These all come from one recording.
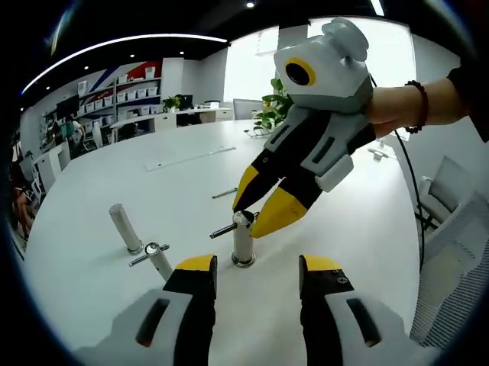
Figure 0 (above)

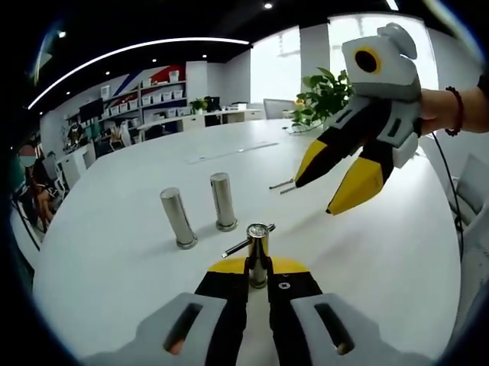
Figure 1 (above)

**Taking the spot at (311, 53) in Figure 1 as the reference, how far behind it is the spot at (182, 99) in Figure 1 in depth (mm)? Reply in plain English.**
How much farther the spot at (182, 99) in Figure 1 is than the spot at (311, 53) in Figure 1 from the camera: 2188 mm.

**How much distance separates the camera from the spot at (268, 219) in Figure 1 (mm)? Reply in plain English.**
Relative to the camera, the spot at (268, 219) in Figure 1 sits at a depth of 198 mm.

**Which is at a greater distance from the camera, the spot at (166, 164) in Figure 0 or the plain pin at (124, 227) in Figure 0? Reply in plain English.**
Of the spot at (166, 164) in Figure 0 and the plain pin at (124, 227) in Figure 0, the camera is farther from the spot at (166, 164) in Figure 0.

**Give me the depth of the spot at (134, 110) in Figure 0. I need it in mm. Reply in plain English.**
The distance from the camera to the spot at (134, 110) in Figure 0 is 3366 mm.

